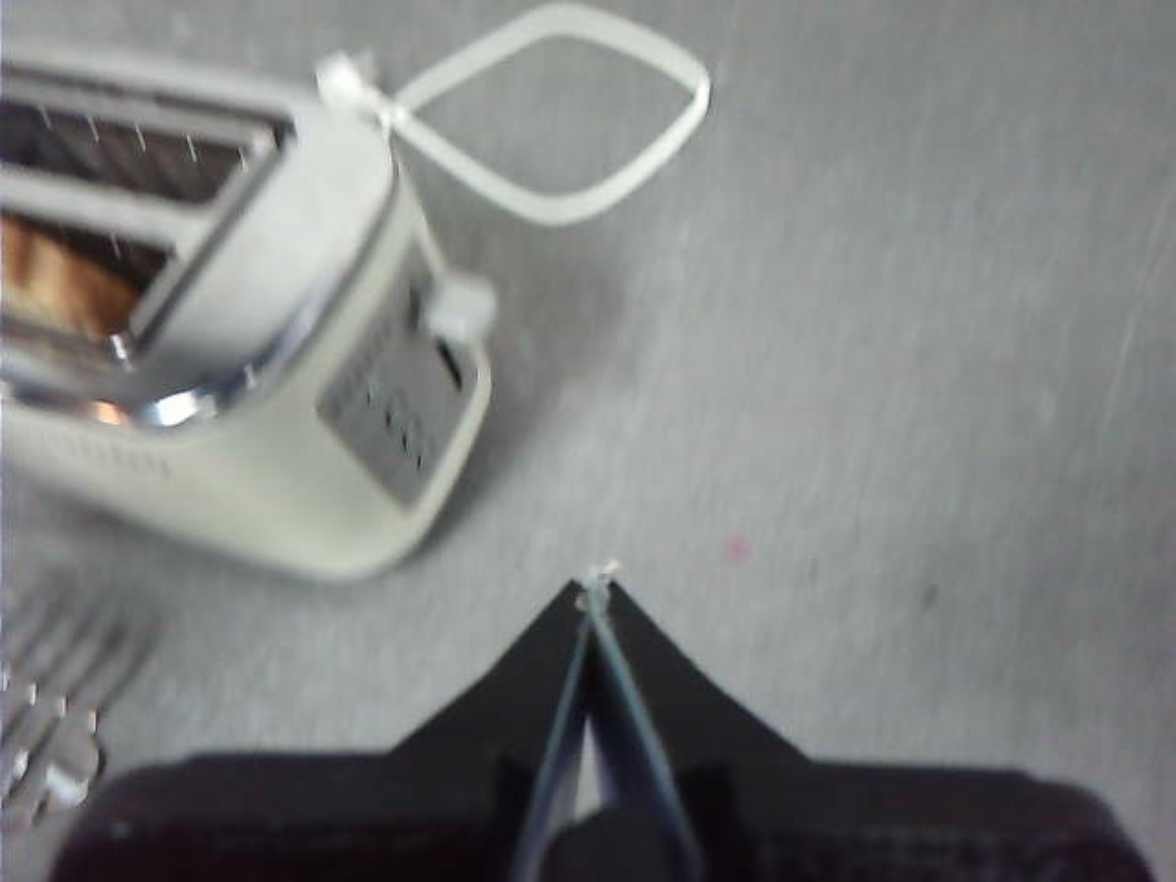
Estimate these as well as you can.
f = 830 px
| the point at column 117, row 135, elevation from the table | 6.6 in |
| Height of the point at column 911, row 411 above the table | 0.0 in |
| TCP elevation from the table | 10.2 in |
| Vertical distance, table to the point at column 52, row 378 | 7.1 in |
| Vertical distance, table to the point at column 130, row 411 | 7.0 in |
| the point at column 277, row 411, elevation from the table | 6.3 in |
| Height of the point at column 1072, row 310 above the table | 0.0 in |
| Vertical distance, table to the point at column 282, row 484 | 4.9 in |
